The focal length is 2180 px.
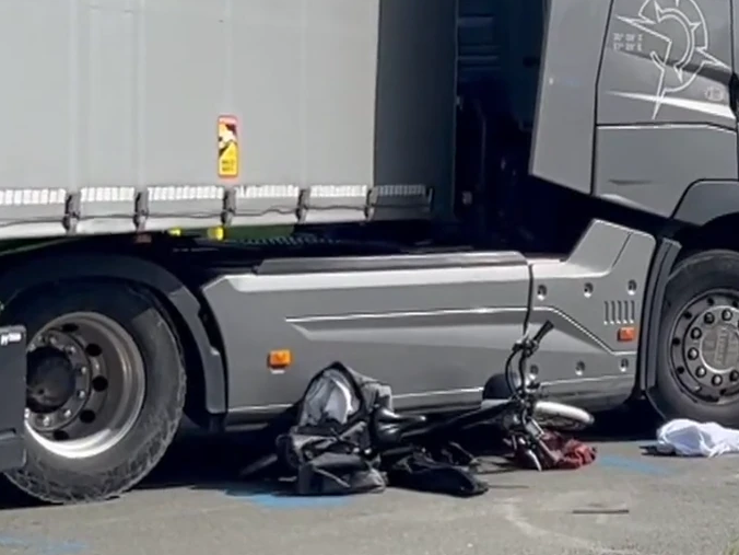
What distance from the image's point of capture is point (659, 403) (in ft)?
38.6

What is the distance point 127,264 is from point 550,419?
2380mm

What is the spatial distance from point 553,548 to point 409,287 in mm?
2234

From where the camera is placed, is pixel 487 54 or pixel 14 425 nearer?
pixel 14 425

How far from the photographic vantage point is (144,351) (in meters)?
9.77

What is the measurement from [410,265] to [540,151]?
926 mm

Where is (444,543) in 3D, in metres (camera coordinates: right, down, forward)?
(0.30, 1.08, 8.83)

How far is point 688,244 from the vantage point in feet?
38.9

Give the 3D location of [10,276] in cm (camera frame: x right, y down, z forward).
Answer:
(-151, 0, 936)

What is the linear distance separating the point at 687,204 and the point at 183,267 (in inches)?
115

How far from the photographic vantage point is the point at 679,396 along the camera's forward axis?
38.7ft

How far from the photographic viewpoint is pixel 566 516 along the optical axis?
946cm

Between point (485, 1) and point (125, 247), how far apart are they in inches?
103

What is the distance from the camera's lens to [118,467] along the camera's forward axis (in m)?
9.75

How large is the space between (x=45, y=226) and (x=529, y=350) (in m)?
2.95

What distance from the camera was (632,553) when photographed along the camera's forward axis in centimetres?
864

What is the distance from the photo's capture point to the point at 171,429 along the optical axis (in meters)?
9.83

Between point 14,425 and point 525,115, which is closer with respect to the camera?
point 14,425

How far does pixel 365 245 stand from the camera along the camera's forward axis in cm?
1107

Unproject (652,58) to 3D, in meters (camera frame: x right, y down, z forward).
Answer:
(1.46, -1.13, 11.22)
